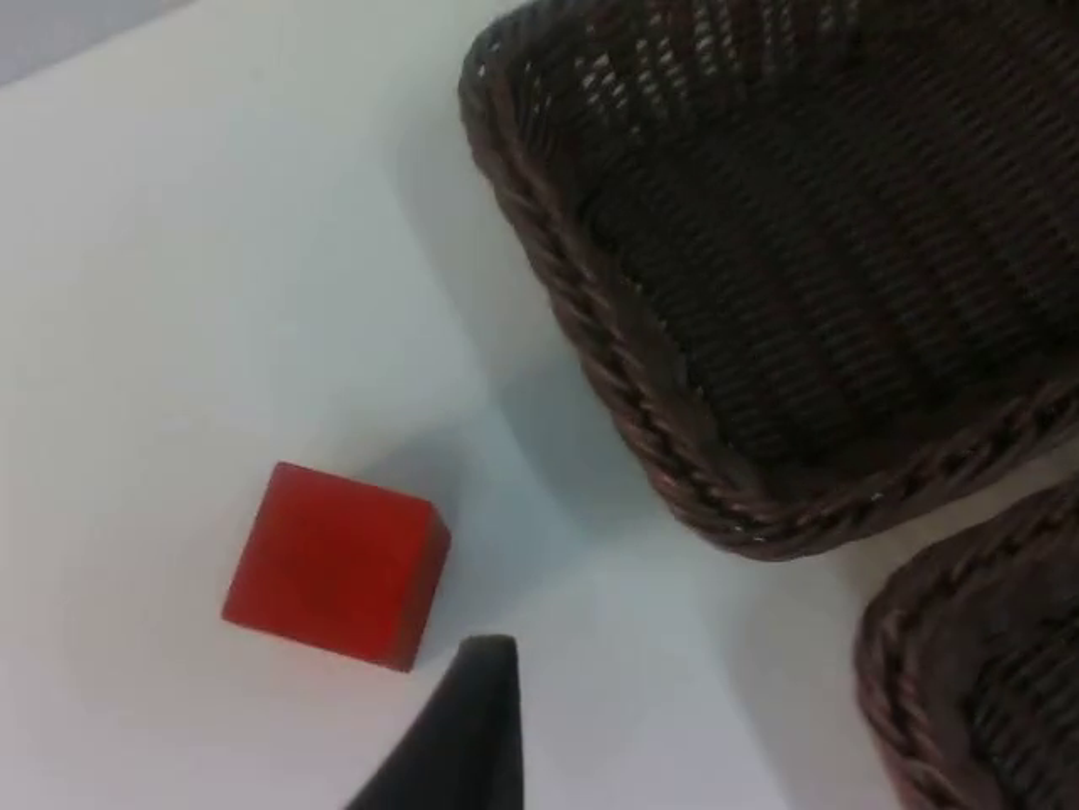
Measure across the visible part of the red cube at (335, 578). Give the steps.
True size ≈ 4.7 cm
Endpoints: (317, 645), (362, 484)
Apparent size = √((362 - 317)² + (645 - 484)²) = 167 px
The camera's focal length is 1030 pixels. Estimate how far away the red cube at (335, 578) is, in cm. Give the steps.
Depth = focal length × true size / apparent size = 1030 × 4.7 / 167 = 29.0 cm
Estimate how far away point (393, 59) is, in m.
0.409
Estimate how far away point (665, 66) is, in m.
0.357
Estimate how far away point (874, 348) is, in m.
0.344
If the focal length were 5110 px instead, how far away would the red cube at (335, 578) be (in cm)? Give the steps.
Depth = focal length × true size / apparent size = 5110 × 4.7 / 167 = 143.8 cm
